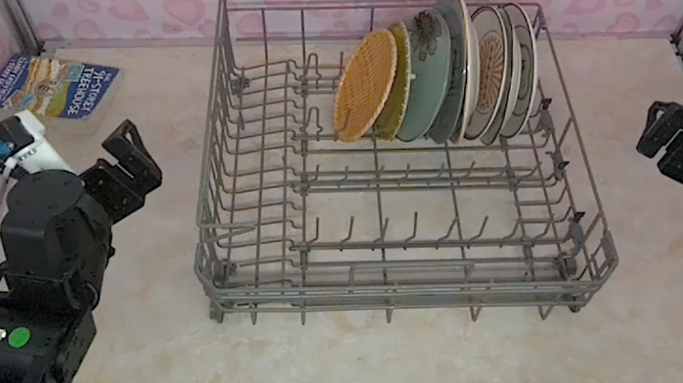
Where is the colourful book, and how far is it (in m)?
(48, 89), 1.131 m
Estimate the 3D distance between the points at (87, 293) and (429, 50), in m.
0.62
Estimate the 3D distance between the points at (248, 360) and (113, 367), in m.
0.17
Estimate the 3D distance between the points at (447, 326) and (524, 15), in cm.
43.2
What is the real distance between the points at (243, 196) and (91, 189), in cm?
35.9
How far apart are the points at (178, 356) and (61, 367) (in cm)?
38.9
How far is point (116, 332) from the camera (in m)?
0.90
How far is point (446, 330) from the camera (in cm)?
90.0
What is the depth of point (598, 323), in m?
0.92
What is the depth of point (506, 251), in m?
0.96
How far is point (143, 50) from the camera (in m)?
1.23
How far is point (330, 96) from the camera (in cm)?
109.2
